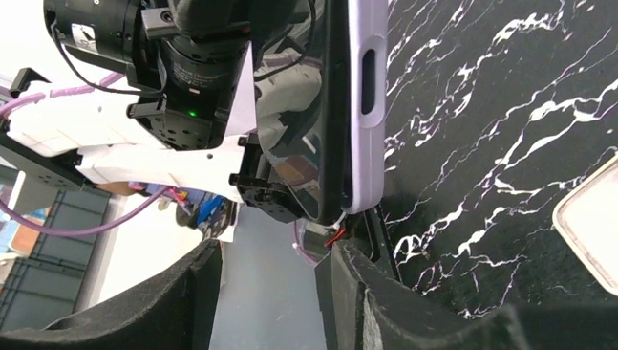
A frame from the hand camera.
### Report the depth value at pixel [390, 272]. (in millimetres)
417 mm

### Which is nearer in depth, pixel [163, 132] or pixel [421, 339]?
pixel [421, 339]

### Seen from the camera, which is farther off, pixel [398, 28] or pixel [56, 238]?
pixel [56, 238]

### Which one's further back, pixel [461, 96] or pixel [95, 59]?
pixel [461, 96]

